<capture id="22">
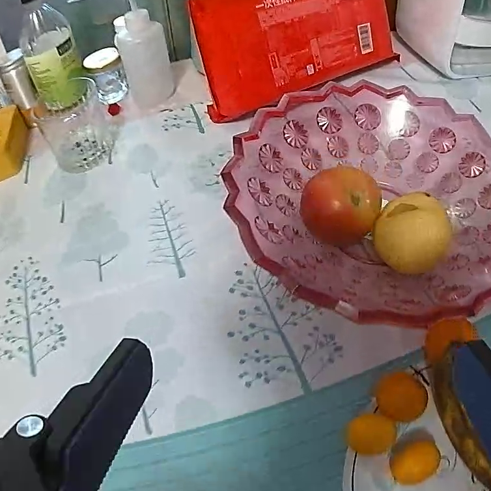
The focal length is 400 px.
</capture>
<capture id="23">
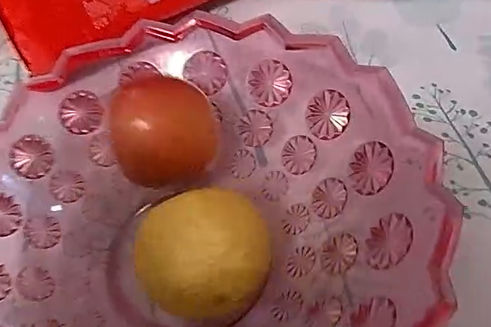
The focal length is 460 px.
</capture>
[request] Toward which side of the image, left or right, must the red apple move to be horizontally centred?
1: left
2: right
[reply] 2
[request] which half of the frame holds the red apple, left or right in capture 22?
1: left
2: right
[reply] 2
